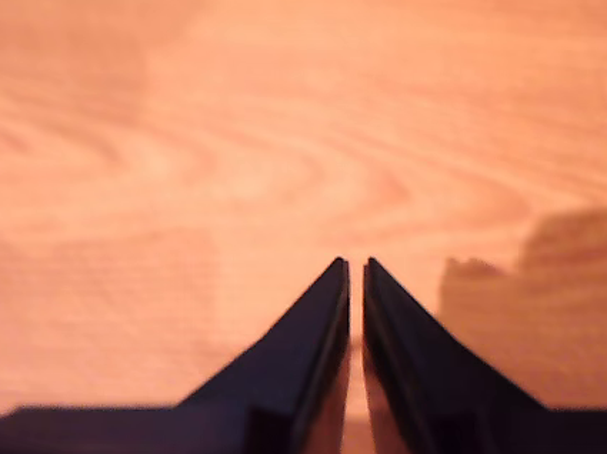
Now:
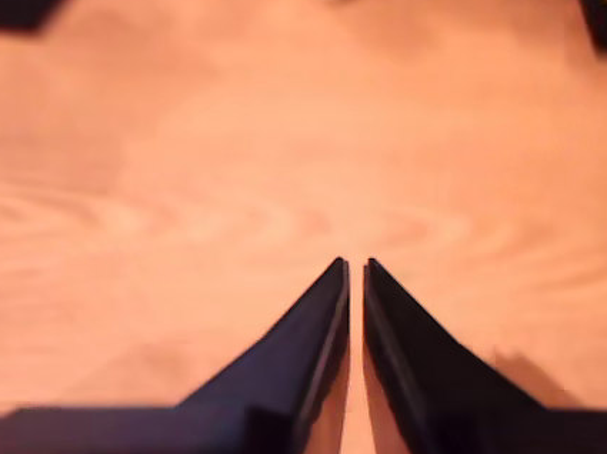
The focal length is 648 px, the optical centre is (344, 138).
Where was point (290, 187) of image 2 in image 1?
[354, 131]
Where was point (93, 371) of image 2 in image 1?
[134, 358]
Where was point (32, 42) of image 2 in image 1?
out of view
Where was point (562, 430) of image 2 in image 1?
on the gripper
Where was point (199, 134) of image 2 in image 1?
[237, 46]
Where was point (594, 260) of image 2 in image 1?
out of view
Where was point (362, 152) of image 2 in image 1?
[442, 86]
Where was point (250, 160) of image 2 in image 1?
[303, 88]
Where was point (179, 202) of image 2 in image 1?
[219, 141]
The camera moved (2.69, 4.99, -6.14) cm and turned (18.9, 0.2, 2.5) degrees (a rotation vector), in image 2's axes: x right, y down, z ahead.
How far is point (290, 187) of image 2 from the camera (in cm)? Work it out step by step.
Match in image 1: (354, 131)
Lens distortion: small
Without the rotation = (354, 131) rotated by (-18.9, -0.2, -2.5) degrees = (357, 352)
Disparity in y = 352 - 187 = 165 px
Pixels from centre = 352 - 138 = 214 px
Depth = (focal length * move down - pixels from centre * move ahead) / disparity = (648 * 4.99 - 214 * (-6.14)) / 165 = (3233.52 - (-1313.96)) / 165 = 4547.48 / 165 = 27.6 cm
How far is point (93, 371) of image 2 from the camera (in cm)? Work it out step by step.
Match in image 1: (134, 358)
Lens distortion: small
Without the rotation = (134, 358) rotated by (-18.9, -0.2, -2.5) degrees = (106, 650)
Disparity in y = 650 - 371 = 279 px
Pixels from centre = 650 - 138 = 512 px
Depth = (focal length * move down - pixels from centre * move ahead) / disparity = (648 * 4.99 - 512 * (-6.14)) / 279 = (3233.52 - (-3143.68)) / 279 = 6377.2 / 279 = 22.9 cm
